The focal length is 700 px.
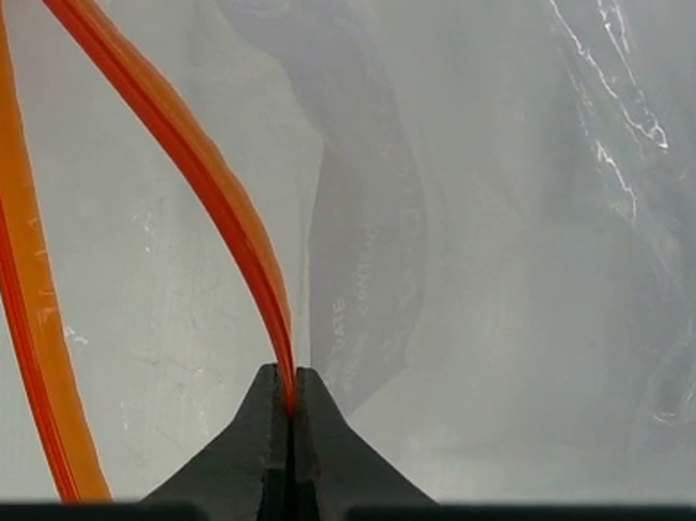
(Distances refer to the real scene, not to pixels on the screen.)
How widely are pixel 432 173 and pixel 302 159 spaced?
0.203ft

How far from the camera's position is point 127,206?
13.62 inches

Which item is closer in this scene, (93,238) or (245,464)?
(245,464)

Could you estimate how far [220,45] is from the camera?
338 millimetres

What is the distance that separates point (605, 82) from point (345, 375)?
178mm

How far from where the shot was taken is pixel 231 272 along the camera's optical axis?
0.34m

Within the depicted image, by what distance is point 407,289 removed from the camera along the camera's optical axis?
33.3 centimetres

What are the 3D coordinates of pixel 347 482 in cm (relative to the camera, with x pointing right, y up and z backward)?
(0.0, -2.8, -8.6)

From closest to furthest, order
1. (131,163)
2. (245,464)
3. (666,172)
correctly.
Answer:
(245,464), (666,172), (131,163)

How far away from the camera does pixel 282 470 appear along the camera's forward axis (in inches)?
3.62

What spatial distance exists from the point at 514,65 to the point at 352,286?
0.12m

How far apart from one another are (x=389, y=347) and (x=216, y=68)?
158 mm

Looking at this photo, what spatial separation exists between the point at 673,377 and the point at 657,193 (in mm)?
83

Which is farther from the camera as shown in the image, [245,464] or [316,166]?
[316,166]

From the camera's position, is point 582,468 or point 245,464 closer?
point 245,464

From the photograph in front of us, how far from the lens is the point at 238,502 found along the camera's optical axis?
0.253ft

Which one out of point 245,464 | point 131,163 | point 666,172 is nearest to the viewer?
point 245,464

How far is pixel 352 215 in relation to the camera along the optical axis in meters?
0.34

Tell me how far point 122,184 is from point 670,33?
26.2 cm

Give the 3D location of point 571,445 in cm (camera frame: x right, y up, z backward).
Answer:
(10.4, -8.6, -32.9)

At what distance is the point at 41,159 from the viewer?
0.35m

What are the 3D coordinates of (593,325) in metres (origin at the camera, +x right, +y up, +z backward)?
(0.111, -0.030, -0.326)

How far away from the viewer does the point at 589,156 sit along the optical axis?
0.32 m
